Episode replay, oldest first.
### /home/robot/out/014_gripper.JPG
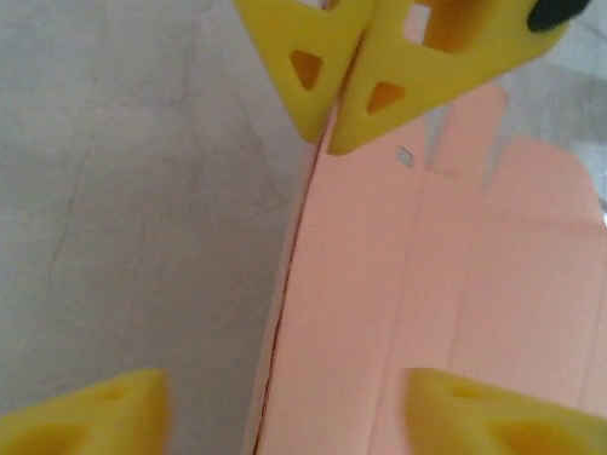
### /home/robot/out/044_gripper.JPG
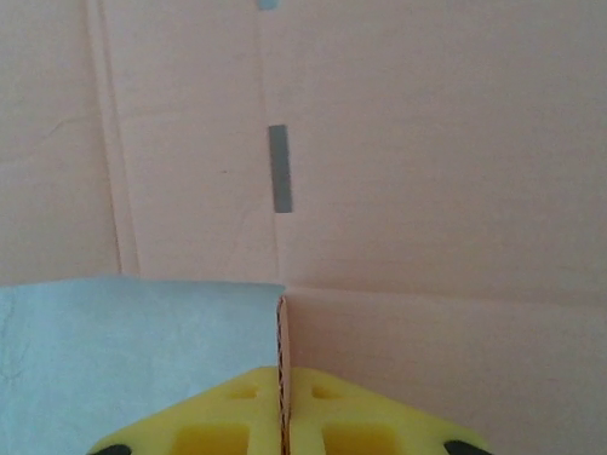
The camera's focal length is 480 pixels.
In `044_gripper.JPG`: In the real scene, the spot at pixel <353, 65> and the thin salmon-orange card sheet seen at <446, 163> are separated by 3.0 centimetres, point to point.
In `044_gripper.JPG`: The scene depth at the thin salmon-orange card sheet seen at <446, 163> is 10.4 centimetres.
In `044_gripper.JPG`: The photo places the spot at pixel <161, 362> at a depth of 14.0 centimetres.
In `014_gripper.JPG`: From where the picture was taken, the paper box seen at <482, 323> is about 26.9 centimetres away.
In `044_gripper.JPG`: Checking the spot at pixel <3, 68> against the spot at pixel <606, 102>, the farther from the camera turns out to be the spot at pixel <3, 68>.
